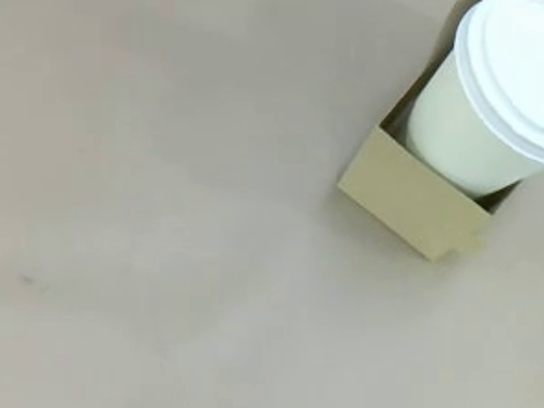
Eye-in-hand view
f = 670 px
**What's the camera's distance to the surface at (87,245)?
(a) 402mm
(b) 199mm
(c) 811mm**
(a)

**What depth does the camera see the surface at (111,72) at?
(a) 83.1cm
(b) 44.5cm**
(b)

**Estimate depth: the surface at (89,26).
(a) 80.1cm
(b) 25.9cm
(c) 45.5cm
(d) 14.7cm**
(c)

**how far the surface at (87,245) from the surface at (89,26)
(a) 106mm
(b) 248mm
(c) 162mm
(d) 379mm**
(c)

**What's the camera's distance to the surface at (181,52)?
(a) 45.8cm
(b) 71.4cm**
(a)

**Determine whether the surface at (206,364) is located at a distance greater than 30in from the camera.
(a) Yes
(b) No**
(b)

